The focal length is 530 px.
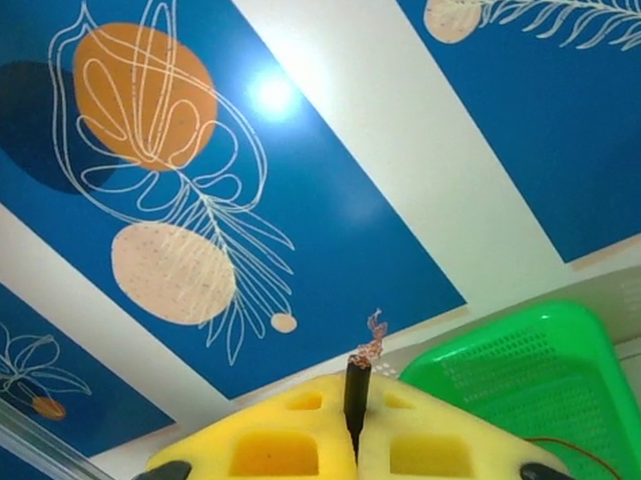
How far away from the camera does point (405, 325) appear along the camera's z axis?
684 mm

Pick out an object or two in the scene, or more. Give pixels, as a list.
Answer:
- frayed black wire [358, 388]

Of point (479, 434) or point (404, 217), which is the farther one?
point (404, 217)

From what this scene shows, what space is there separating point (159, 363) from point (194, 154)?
0.377 metres

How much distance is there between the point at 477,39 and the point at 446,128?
9.1 cm

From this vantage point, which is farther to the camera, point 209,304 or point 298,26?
point 209,304

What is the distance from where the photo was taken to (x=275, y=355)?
0.763 metres

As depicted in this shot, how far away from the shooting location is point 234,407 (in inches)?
33.67

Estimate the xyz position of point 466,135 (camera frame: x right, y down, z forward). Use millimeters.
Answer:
(145, -104, 516)

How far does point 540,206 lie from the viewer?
548 mm

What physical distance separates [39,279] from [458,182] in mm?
582

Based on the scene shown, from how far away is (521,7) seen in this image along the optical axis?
1.433ft

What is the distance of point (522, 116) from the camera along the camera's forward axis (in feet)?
1.621

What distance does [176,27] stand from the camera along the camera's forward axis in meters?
0.505

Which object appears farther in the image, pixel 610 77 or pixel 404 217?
pixel 404 217

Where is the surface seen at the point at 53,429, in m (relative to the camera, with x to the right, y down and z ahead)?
(-0.476, 0.338, 0.983)

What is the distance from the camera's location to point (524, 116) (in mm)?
494

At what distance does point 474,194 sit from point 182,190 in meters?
0.328
